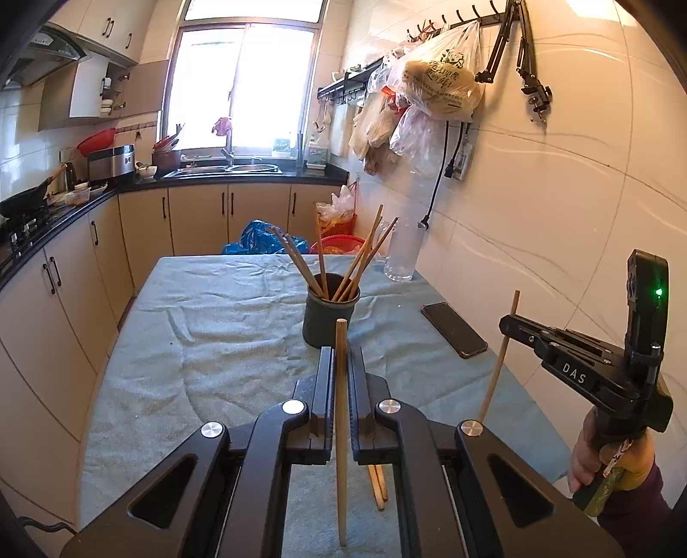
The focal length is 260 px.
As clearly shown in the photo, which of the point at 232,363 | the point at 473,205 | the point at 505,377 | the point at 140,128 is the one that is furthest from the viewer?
the point at 140,128

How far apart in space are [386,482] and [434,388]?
0.595 feet

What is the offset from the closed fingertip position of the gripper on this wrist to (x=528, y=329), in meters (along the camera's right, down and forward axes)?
(0.159, 0.001, 0.050)

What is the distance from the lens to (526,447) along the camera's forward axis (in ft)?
0.899

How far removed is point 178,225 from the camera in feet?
4.306

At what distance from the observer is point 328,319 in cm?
38.7

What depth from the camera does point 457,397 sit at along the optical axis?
0.364 metres

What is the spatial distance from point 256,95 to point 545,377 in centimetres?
228.4

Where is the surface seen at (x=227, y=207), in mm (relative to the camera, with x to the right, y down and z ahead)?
(-656, -450, 1372)

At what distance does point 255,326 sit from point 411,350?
10.95 inches

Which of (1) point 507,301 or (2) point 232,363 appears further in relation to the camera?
(1) point 507,301

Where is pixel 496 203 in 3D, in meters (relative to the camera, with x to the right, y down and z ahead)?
(0.406, -0.216, 0.582)

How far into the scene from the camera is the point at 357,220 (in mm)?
1417

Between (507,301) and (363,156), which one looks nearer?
(507,301)

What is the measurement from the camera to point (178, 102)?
4.434 feet

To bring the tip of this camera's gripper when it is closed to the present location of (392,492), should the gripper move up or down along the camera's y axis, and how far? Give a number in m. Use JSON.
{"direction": "down", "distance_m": 0.199}

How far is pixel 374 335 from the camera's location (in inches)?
18.57

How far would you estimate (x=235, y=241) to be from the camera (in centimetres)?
149.3

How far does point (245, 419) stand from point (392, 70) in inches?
34.10

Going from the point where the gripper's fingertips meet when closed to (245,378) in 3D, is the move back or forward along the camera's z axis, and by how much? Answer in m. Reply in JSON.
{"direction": "forward", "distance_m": 0.211}

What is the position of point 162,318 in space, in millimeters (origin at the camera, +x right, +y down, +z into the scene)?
(-327, 59, 398)

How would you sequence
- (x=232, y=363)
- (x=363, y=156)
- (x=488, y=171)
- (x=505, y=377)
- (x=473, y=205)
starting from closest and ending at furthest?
(x=232, y=363) → (x=505, y=377) → (x=488, y=171) → (x=473, y=205) → (x=363, y=156)

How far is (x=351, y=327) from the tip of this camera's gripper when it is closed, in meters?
0.355

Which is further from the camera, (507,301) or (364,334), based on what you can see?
(507,301)

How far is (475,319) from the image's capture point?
0.683 m

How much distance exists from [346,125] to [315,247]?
91.8cm

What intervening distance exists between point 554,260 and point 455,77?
0.516 metres
